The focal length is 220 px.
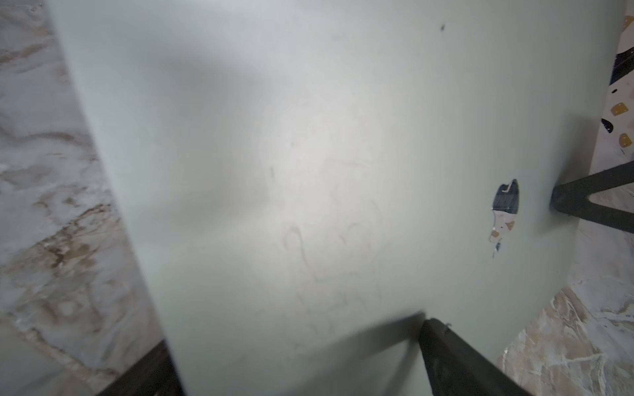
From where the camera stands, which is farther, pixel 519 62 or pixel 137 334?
pixel 137 334

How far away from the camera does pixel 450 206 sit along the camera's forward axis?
3.72 inches

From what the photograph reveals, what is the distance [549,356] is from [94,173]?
39.7 centimetres

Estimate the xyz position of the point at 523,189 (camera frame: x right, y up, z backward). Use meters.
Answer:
(0.120, 0.009, -0.126)

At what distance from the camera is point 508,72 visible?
0.310 ft

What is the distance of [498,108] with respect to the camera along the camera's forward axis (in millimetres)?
97

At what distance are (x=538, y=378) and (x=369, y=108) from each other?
0.893ft

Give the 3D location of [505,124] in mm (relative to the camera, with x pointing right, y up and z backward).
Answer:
(89, 35, -103)

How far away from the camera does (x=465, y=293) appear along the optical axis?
0.12 m

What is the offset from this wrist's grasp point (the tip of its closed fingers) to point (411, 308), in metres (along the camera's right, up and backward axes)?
(0.043, 0.009, -0.002)

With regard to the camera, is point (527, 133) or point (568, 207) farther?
point (568, 207)

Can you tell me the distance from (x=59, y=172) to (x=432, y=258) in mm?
229

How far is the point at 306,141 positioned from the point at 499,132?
9.9 centimetres

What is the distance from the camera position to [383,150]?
0.225 feet

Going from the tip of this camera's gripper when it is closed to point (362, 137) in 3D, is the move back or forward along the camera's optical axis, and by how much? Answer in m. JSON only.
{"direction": "back", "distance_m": 0.032}

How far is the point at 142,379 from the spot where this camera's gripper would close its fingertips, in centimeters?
5.9

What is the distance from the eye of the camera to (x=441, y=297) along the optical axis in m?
0.11

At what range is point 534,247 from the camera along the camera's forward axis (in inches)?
5.93

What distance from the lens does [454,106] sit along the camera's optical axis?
0.08 m

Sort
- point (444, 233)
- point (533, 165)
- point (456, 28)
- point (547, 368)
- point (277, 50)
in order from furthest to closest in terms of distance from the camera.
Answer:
1. point (547, 368)
2. point (533, 165)
3. point (444, 233)
4. point (456, 28)
5. point (277, 50)

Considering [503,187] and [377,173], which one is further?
[503,187]

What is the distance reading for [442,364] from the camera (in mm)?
81

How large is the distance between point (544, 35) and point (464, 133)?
6.9cm

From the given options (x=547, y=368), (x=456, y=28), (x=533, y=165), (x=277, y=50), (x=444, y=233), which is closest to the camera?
(x=277, y=50)

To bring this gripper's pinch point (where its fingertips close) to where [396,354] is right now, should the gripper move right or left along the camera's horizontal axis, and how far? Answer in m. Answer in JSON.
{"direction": "right", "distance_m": 0.037}

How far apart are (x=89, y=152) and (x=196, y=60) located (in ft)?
0.57

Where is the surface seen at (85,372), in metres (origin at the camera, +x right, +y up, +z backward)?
(-0.120, -0.082, -0.117)
